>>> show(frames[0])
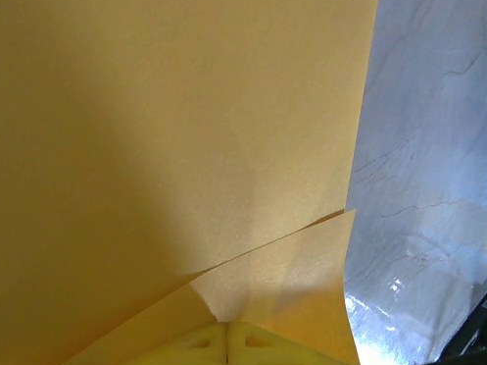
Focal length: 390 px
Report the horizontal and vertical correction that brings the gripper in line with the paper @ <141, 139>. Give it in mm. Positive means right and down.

(-13, -54)

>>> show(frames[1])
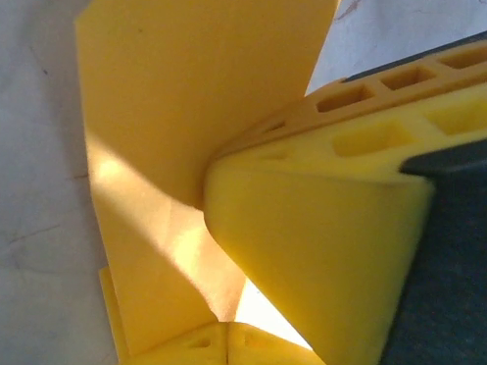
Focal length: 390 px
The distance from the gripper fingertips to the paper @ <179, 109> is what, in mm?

59

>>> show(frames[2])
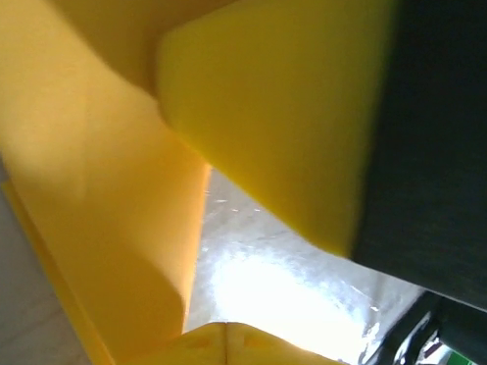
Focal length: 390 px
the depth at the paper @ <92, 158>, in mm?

64

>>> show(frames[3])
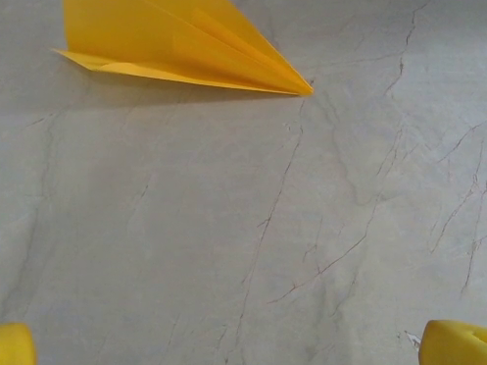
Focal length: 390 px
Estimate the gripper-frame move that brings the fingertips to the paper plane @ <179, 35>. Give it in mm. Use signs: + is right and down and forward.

(-28, -58, 202)

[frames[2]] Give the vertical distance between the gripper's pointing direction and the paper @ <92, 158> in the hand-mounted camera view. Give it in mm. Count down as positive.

-50

